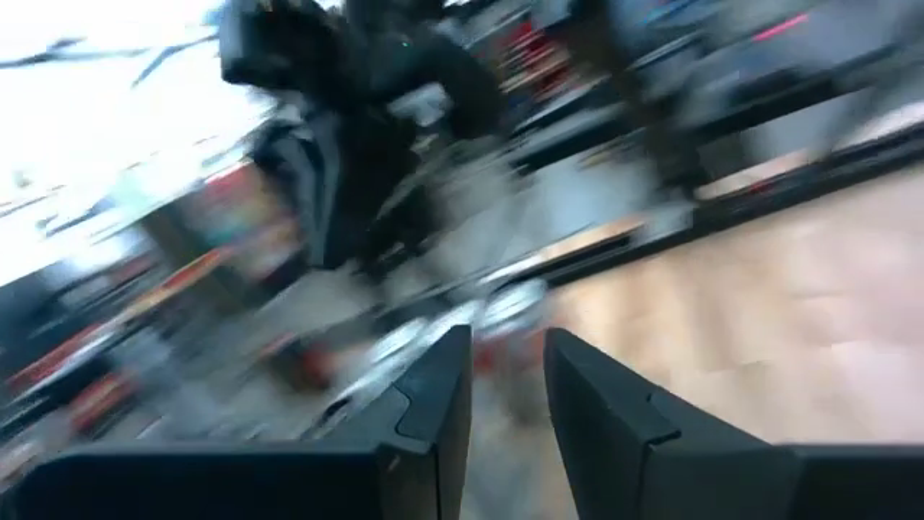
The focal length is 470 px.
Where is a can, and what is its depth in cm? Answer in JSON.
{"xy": [514, 317], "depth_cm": 41.2}
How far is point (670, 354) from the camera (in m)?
0.51
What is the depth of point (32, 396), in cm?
251.6
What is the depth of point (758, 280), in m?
0.53
